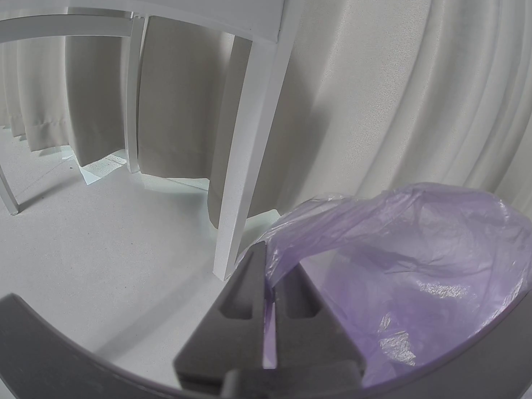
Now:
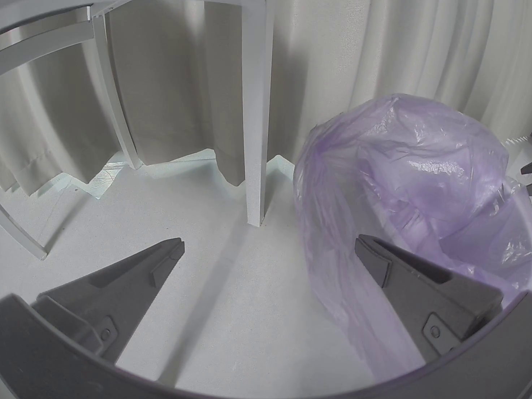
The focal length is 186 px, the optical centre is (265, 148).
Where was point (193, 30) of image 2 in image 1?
[223, 59]
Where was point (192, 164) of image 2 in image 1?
[185, 189]
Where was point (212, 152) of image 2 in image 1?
[207, 183]
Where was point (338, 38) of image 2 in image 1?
[368, 104]
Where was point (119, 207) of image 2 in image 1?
[99, 202]
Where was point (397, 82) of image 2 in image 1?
[424, 167]
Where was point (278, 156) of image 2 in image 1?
[272, 211]
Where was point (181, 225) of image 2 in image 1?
[145, 247]
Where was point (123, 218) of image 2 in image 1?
[98, 214]
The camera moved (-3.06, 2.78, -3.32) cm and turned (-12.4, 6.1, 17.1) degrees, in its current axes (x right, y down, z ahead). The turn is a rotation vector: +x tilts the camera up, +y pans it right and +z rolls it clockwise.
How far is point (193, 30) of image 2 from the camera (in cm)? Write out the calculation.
Match in image 1: (223, 59)
Lens distortion: too large to triangulate
Estimated depth ≈ 31.3 cm
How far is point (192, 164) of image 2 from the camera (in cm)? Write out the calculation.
Match in image 1: (185, 189)
Lens distortion: small
With the camera's turn undone = (185, 189) rotated by (12.4, -6.1, -17.1) degrees = (174, 174)
Shift in x = 174 - 192 = -18 px
Pixels from centre = 174 - 265 = -91 px
Depth = (focal length · move right - pixels from centre · move ahead) / shift = (186 · (-3.06) - (-91) · (-3.32)) / (-18) = (-569.16 - 302.12) / (-18) = -871.28 / (-18) = 48.4 cm
